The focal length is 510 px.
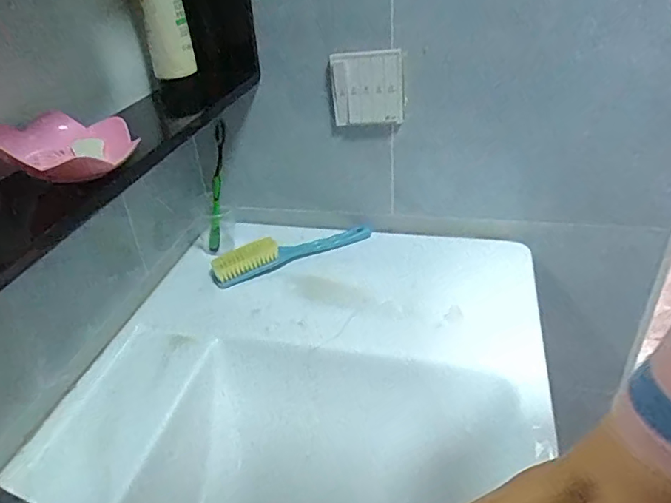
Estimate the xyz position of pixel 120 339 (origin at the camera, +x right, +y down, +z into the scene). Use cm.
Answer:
(-25.3, 10.4, 58.1)

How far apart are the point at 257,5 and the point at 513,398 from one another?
1.714ft

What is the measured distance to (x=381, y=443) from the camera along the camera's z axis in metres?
0.554

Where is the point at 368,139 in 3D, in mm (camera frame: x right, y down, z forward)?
(43, -148, 682)

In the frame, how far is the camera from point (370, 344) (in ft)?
1.880

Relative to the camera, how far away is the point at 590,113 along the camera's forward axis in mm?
628

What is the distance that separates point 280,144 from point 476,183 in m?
0.280

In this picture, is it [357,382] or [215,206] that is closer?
[357,382]

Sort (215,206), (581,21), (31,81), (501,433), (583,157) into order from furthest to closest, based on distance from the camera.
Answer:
(215,206) → (583,157) → (581,21) → (501,433) → (31,81)

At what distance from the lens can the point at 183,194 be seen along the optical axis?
0.707 metres

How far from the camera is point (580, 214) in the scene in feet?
2.228

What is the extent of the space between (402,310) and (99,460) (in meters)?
0.359

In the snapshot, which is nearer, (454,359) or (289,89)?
(454,359)

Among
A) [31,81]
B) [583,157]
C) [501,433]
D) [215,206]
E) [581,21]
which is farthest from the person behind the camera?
[215,206]

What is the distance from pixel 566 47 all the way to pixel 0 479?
0.724m

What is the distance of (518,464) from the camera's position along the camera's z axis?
51.4 centimetres

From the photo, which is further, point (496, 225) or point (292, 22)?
point (496, 225)

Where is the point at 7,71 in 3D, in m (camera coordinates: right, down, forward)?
(-0.284, -0.157, 0.422)

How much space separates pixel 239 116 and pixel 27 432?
1.494ft

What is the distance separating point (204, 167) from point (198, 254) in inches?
4.97

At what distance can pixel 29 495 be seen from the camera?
417mm

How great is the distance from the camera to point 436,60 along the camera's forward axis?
2.018 ft

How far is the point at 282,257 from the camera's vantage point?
27.27 inches
